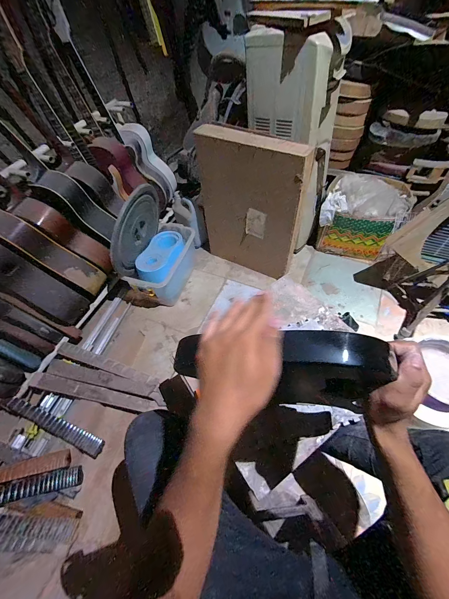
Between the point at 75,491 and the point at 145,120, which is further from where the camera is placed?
the point at 145,120

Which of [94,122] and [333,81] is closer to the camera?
[333,81]

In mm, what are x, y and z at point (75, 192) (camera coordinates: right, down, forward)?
(-668, -478, 1126)

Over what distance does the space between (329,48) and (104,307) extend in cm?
142.9

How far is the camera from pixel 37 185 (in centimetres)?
104.7

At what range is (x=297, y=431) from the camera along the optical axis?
0.650 m

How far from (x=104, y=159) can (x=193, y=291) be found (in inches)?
30.65

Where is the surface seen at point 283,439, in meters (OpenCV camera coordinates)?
(0.153, 0.360, 0.646)

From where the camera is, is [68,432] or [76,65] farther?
[76,65]

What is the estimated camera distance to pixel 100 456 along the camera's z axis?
0.971m

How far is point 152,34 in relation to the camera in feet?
3.467

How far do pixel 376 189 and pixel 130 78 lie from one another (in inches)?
62.01

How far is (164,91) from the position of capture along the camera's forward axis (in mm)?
1706

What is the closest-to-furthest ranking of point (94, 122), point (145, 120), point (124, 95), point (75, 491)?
point (75, 491) < point (94, 122) < point (124, 95) < point (145, 120)

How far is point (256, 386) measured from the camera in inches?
10.11

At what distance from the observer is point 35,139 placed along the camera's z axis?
3.625ft

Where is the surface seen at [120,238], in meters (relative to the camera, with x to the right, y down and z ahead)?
(-0.454, -0.266, 1.100)

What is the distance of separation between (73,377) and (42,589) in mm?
651

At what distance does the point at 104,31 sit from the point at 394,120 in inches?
60.02

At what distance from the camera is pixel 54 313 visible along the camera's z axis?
1.147 metres

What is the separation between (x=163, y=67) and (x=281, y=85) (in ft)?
3.824

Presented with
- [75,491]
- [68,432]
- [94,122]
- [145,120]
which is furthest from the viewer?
[145,120]

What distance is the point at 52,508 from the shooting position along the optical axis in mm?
856
